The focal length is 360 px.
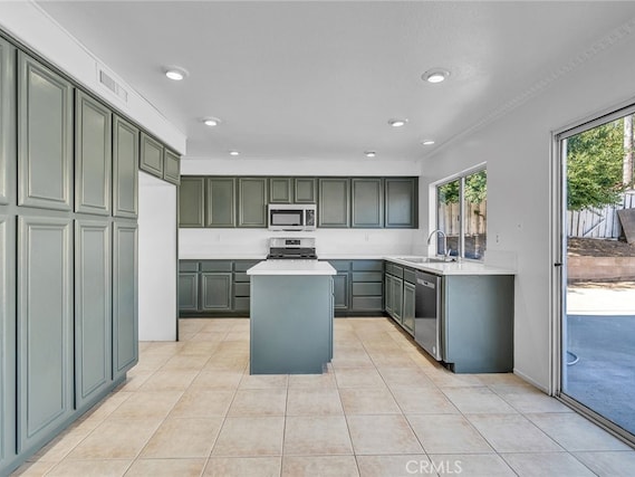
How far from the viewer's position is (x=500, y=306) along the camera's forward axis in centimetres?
316

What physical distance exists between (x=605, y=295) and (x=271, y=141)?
3.51 meters

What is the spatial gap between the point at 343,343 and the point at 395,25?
307 cm

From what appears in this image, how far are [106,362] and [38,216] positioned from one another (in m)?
1.19

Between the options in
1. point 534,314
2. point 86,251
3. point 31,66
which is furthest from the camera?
point 534,314

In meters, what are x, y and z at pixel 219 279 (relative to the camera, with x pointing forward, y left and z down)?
(5.08, 1.41, 0.59)

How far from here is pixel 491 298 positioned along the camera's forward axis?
3.16 m

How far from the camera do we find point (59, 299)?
1983 mm

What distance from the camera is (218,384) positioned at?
2829 mm

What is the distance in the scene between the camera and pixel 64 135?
200 centimetres

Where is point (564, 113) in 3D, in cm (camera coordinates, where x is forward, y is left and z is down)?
(253, -171, -87)

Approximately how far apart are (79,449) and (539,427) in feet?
8.88

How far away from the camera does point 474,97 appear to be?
2975mm

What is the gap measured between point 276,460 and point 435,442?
91 centimetres

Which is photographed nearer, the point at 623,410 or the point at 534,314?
the point at 623,410

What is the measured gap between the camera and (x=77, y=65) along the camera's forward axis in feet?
6.86

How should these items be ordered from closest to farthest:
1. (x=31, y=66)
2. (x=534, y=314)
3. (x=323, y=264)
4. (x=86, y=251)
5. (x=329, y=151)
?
(x=31, y=66) < (x=86, y=251) < (x=534, y=314) < (x=323, y=264) < (x=329, y=151)

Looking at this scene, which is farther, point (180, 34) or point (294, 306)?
point (294, 306)

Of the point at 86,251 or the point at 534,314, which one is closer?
the point at 86,251

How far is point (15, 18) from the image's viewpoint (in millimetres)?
1630

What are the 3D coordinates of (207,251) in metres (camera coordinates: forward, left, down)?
(5.53, 1.72, 0.21)

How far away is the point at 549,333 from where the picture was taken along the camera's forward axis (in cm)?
267

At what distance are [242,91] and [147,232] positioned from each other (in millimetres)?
2077
